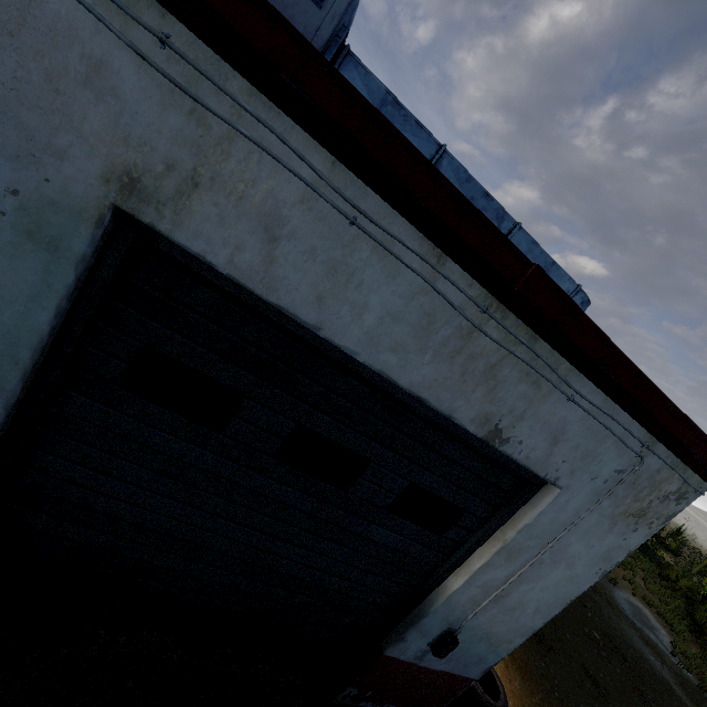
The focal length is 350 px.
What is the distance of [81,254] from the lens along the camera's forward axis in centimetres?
171

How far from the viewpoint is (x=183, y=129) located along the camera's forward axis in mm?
1581

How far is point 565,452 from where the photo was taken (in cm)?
277

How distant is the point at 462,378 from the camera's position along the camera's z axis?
7.68ft

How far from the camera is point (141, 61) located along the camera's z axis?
57.8 inches

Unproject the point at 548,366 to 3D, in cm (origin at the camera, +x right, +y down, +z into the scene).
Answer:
(132, 9, 240)

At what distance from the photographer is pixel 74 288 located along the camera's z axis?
5.94 feet

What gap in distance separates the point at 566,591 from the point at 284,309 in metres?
3.97

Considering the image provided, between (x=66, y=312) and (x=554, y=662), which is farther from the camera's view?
(x=554, y=662)

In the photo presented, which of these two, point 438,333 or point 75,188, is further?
point 438,333

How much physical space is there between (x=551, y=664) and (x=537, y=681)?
41.3 inches

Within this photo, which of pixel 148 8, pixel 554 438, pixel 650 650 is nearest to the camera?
pixel 148 8

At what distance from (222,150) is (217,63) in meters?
0.33

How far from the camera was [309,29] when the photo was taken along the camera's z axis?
7.35ft

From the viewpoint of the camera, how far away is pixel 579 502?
3033 millimetres

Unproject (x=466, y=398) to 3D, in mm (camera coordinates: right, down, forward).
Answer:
(773, 305, 2412)

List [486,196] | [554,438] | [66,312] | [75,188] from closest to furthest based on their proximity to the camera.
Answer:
1. [75,188]
2. [66,312]
3. [554,438]
4. [486,196]

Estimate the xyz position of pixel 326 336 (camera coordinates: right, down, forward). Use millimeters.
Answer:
(-159, -100, 2074)

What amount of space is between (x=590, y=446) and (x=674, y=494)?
4.07 ft

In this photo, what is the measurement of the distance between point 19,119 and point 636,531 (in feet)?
17.1

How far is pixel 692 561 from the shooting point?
47.8 meters

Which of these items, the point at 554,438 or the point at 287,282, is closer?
the point at 287,282

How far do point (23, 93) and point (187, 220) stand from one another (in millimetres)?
737
